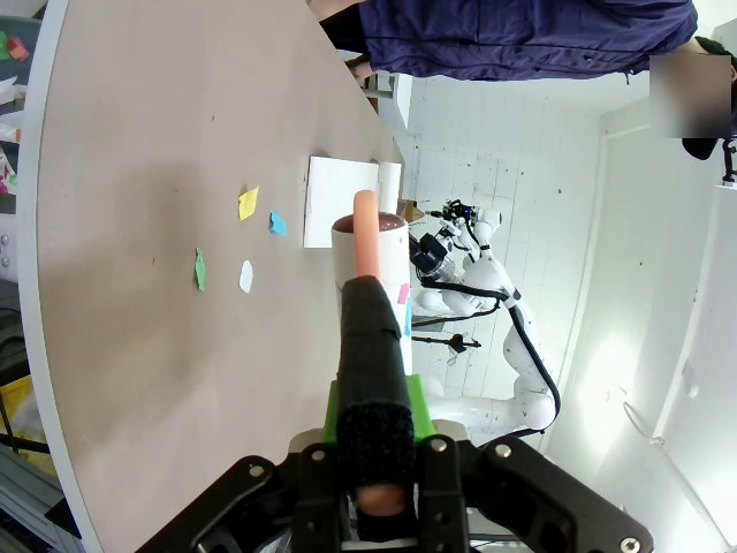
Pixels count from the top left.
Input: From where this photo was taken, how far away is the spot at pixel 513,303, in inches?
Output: 39.1 in
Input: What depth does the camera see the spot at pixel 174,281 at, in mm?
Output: 216 mm
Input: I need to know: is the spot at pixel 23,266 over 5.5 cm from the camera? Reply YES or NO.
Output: YES
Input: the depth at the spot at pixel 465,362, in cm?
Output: 409.9 cm
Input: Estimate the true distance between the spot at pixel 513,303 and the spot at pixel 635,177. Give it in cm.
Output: 297.6 cm
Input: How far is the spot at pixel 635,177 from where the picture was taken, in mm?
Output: 3024 mm
